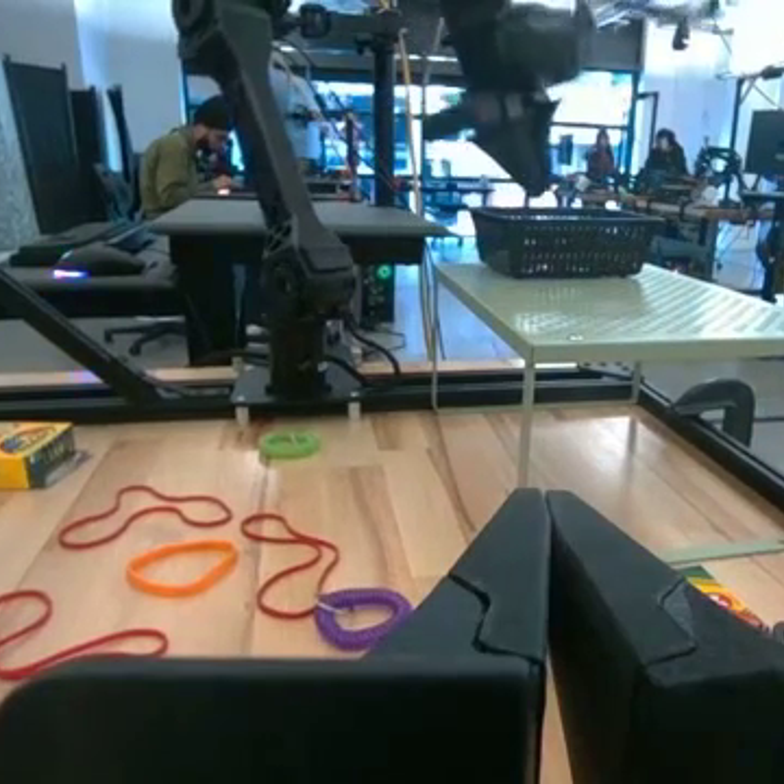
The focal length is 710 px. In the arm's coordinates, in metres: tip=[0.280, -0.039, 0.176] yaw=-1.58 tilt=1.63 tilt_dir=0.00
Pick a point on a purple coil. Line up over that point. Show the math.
Purple coil: at (345, 639)
Going straight down, the gripper lands: below the picture
Error right in the picture ≈ -0.080 m
Error up in the picture ≈ 0.226 m
Picture right, in the arm's axes = (cos(yaw), sin(yaw)) = (cos(-1.58), sin(-1.58)) = (-0.009, -1.000)
Picture up, in the arm's axes = (-sin(yaw), cos(yaw)) = (1.000, -0.009)
Move = error right × picture right + error up × picture up = -0.080 × (-0.009, -1.000) + 0.226 × (1.000, -0.009) = (0.227, 0.078) m
Target = tip + move = (0.280, -0.039) + (0.227, 0.078) = (0.507, 0.039) m
Length of the move = √(0.227² + 0.078²) = 0.240 m
Lined up before moving (within 0.02 m)? 0.240 ≥ 0.02, so no
